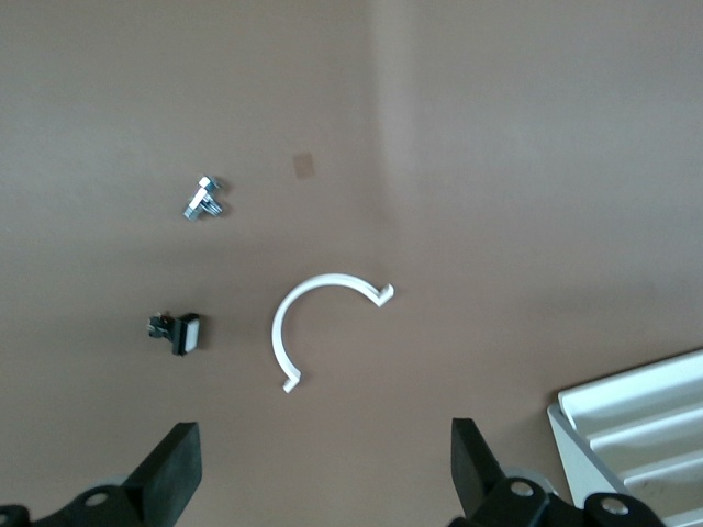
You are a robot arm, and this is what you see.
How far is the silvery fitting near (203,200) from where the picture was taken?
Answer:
53.0cm
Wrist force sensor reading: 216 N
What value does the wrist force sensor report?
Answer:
216 N
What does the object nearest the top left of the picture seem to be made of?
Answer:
It appears to be made of metal.
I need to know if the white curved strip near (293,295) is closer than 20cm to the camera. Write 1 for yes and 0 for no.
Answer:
0
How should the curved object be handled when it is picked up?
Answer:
Grip it gently, without bending it.
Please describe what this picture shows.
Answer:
Several small items, including a shiny metal fitting, a small black part and a curved white piece, lie on a plain brownish surface, with dark gripper fingers at the lower edge and a white ridged container at the lower right.
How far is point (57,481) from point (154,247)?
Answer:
38.7cm
